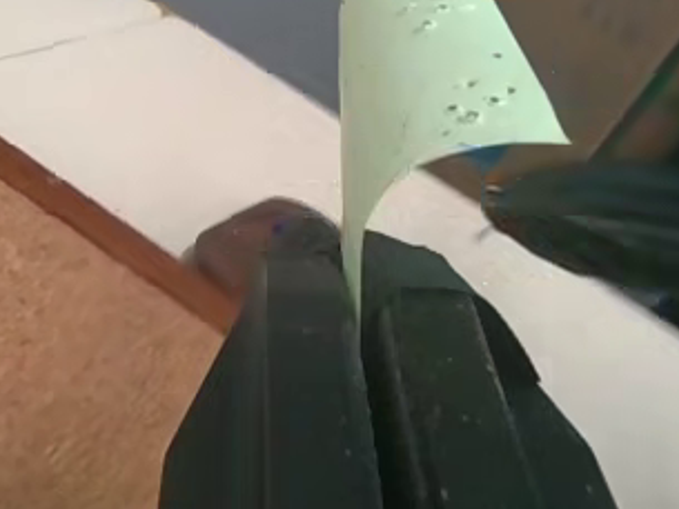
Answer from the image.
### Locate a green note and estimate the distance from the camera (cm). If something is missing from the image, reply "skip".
<435, 83>, 8.8 cm

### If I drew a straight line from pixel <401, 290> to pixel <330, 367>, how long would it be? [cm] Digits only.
1.3

